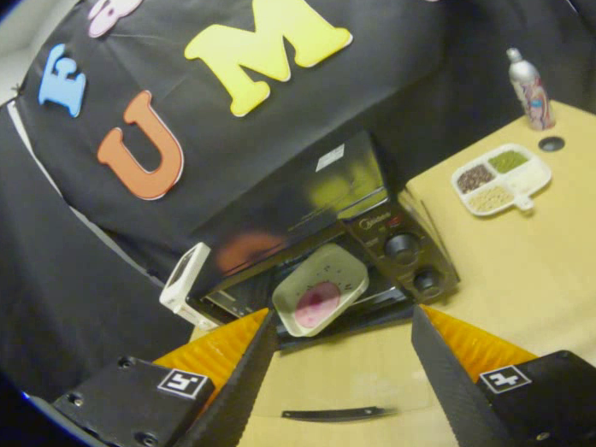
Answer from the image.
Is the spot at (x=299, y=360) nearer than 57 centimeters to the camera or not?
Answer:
Yes.
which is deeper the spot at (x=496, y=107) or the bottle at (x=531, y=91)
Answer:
spot at (x=496, y=107)
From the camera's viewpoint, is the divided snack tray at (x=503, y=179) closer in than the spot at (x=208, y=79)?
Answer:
Yes.
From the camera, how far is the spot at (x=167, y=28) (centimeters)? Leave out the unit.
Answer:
48.3
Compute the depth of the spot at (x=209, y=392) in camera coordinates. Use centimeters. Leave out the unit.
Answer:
7.4
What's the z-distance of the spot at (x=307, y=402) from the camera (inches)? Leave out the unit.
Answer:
12.2
